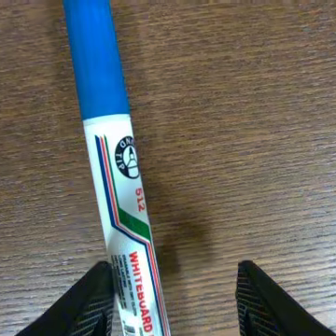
**Question:** Are the gripper fingertips closer than 5 inches to the blue cap at (100, 70)? (Y/N)
**Answer:** Y

